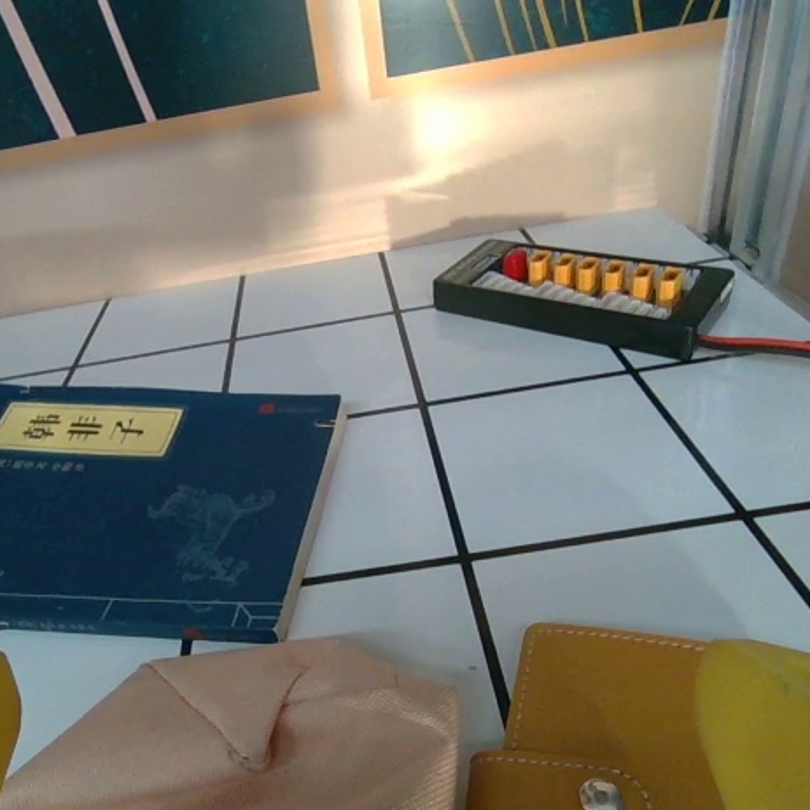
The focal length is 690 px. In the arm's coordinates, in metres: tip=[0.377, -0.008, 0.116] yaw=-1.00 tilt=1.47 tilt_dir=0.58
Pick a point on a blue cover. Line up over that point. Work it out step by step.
Blue cover: at (174, 546)
Where the gripper would land: below the image
Offset right in the image ~ -0.078 m
Offset up in the image ~ 0.138 m
Image right, in the arm's axes = (cos(yaw), sin(yaw)) = (cos(-1.00), sin(-1.00)) = (0.540, -0.841)
Image up, in the arm's axes = (-sin(yaw), cos(yaw)) = (0.841, 0.540)
Move = offset right * image right + offset up * image up = -0.078 * (0.540, -0.841) + 0.138 * (0.841, 0.540) = (0.074, 0.140) m
Target = tip + move = (0.377, -0.008) + (0.074, 0.140) = (0.451, 0.132) m
Length of the move = sqrt(0.074**2 + 0.140**2) = 0.158 m
Lined up before the move (within 0.02 m)? 0.158 >= 0.02, so no
